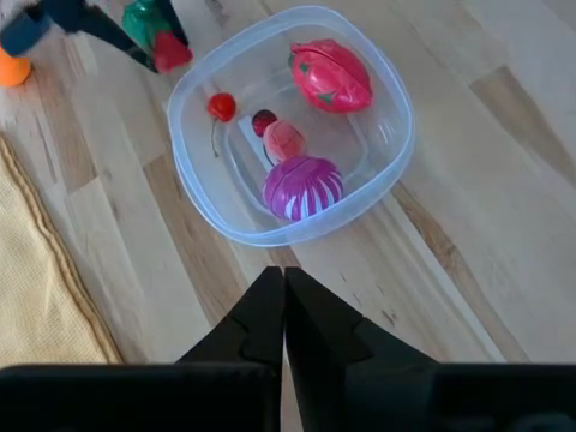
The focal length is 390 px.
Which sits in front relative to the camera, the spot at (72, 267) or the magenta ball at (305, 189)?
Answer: The magenta ball at (305, 189).
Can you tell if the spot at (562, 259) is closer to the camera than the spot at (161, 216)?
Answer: Yes
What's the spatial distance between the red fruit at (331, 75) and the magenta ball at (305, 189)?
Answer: I get 8.3 cm.
